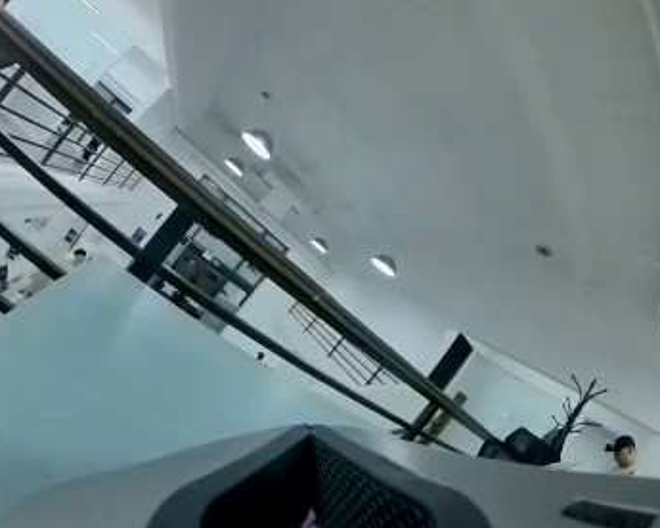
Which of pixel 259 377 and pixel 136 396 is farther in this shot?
pixel 259 377

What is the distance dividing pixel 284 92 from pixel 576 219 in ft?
13.616

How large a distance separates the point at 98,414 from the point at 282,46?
423.7cm

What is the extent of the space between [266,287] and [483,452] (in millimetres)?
7027

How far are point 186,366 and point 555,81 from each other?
10.337 feet

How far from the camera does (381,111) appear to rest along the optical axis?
335.1 centimetres

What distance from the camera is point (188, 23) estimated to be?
2.469m

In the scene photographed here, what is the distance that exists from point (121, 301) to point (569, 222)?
3.895 m

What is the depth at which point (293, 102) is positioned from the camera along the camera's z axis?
400.1 centimetres

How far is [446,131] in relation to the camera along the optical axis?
3023 mm

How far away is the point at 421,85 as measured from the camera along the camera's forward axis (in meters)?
2.770

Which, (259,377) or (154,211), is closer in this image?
(259,377)

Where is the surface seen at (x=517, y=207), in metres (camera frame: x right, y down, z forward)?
(2.242, -0.686, 3.124)

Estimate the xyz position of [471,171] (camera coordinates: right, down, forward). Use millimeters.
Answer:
(1685, -1110, 3199)

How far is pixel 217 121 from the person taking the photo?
534.1 cm

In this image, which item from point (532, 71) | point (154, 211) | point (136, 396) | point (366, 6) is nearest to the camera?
point (136, 396)

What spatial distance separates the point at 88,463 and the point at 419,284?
5.789 m

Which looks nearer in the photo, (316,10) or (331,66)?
(316,10)

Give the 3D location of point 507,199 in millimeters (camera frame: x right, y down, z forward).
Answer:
(2123, -774, 3142)

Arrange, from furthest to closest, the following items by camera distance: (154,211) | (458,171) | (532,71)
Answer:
(154,211)
(458,171)
(532,71)

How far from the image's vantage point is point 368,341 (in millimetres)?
1023

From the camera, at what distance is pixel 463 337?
532.0 centimetres

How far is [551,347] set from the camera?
12.450 ft
